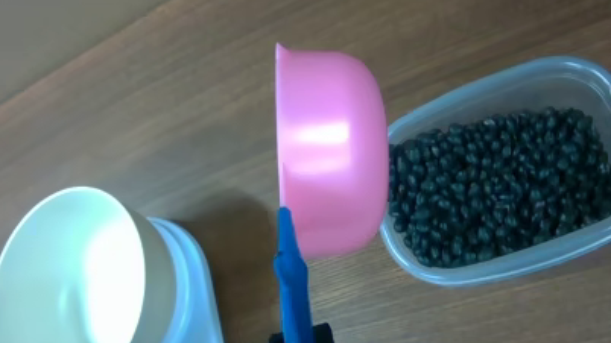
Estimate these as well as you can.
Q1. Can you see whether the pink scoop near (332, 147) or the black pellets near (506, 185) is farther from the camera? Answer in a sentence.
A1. Of the two, the pink scoop near (332, 147) and the black pellets near (506, 185), the farther is the black pellets.

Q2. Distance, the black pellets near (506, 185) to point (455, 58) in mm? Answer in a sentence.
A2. Point (455, 58) lies at a distance from the black pellets near (506, 185) of about 137 mm.

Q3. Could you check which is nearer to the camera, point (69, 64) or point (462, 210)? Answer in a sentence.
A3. Looking at point (69, 64) and point (462, 210), what sits nearer the lens is point (462, 210).

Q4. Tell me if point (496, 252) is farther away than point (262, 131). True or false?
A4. false

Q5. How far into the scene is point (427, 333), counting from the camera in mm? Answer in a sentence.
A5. The camera is separated from point (427, 333) by 355 mm.

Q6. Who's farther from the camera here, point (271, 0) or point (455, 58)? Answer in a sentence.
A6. Comparing how far point (271, 0) and point (455, 58) are from the camera, the farther is point (271, 0).

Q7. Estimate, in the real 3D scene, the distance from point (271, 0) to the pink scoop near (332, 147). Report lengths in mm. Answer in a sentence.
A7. The estimated distance from the pink scoop near (332, 147) to point (271, 0) is 408 mm.

